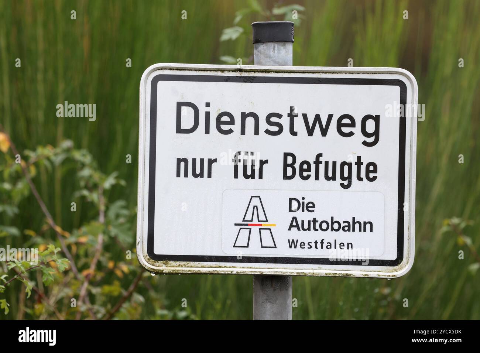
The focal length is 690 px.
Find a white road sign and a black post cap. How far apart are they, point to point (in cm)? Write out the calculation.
White road sign: pixel (277, 169), depth: about 106.0 cm
Black post cap: pixel (273, 31), depth: about 105.9 cm
Difference in the image plane: about 21.3 cm
Depth difference = 106.0 - 105.9 = 0.1 cm
Distance = sqrt(difference in the image plane^2 + depth difference^2) = sqrt(21.3^2 + 0.1^2) = 21.3 cm
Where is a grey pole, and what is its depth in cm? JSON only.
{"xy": [273, 54], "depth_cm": 106.6}
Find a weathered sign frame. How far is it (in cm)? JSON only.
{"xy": [230, 265], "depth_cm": 104.9}
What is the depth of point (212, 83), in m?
1.066
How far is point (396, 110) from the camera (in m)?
1.068
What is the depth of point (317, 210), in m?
1.058
